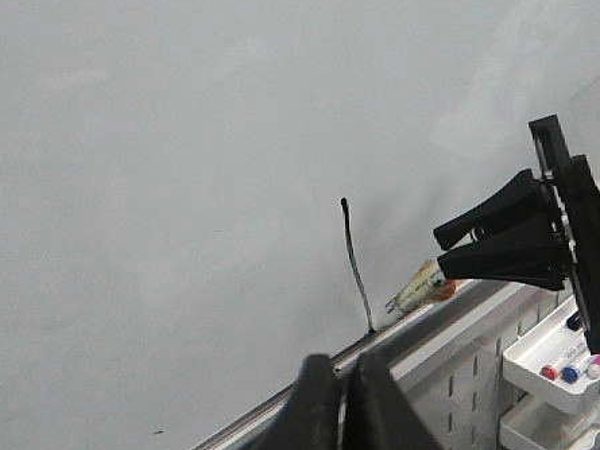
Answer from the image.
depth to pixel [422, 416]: 581 millimeters
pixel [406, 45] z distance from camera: 436 millimeters
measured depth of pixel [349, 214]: 439 millimeters
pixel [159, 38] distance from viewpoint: 316 millimeters
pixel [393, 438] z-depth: 83 millimeters
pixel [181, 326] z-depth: 365 millimeters
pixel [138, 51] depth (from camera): 310 millimeters
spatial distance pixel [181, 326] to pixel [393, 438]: 293 millimeters
